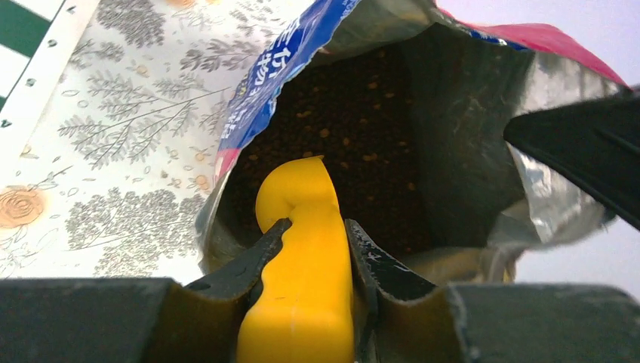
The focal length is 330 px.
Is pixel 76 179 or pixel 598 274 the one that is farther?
pixel 598 274

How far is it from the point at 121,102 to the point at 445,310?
1.095ft

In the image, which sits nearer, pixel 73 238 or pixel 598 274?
pixel 73 238

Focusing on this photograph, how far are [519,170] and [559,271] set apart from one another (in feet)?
2.243

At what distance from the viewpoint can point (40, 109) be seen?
251mm

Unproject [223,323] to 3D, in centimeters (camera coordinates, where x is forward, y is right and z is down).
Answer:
(4.9, -1.5, 2.1)

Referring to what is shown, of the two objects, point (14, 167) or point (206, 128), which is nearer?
point (14, 167)

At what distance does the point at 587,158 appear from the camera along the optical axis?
13.8cm

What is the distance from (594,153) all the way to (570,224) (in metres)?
0.038

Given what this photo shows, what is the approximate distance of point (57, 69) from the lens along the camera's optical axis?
0.261 meters

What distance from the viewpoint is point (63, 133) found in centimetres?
26.0

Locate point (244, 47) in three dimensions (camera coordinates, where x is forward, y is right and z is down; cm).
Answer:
(39.0, -9.3, -16.6)

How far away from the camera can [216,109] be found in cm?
35.6

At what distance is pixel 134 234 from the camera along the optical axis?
28.9 centimetres

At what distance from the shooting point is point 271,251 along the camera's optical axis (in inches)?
3.95

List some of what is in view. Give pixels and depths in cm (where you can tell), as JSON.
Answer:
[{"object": "kibble", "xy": [354, 136]}, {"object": "scoop", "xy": [297, 196], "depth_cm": 16.0}]

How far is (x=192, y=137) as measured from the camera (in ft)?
1.099

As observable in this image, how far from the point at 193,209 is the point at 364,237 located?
25.6cm
